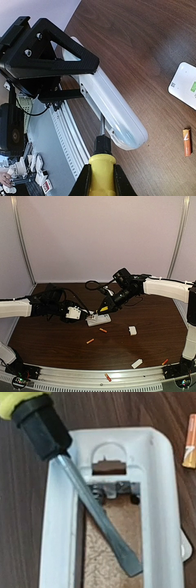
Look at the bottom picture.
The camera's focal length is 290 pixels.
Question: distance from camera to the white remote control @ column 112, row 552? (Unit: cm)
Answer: around 9.1 cm

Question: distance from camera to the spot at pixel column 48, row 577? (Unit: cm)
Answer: around 8.8 cm

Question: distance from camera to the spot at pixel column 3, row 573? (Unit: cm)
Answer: around 41.4 cm

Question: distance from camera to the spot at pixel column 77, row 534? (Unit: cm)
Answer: around 9.2 cm

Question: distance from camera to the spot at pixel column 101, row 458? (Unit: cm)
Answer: around 10.1 cm

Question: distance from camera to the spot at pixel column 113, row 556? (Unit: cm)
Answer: around 9.1 cm

